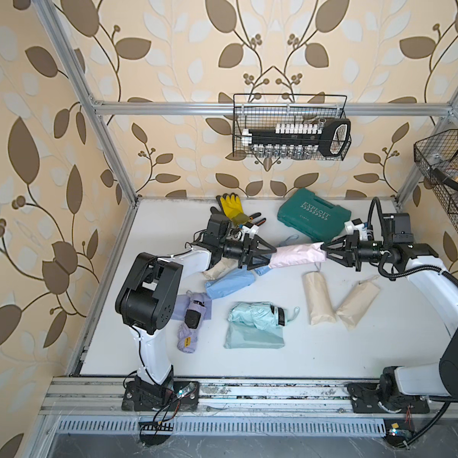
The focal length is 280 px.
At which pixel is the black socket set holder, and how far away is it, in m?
(329, 137), 0.853 m
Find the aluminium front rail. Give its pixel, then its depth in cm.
(58, 396), 76.8 cm
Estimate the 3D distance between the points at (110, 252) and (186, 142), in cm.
52.5
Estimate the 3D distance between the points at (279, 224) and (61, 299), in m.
0.77
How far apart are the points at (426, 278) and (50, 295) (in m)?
0.93
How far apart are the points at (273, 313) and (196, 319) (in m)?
0.23
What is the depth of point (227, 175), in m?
1.17
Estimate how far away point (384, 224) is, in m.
0.69
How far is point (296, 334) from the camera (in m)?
0.89
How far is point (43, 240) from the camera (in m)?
0.75
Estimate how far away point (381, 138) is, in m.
1.04
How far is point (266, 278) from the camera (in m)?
0.98
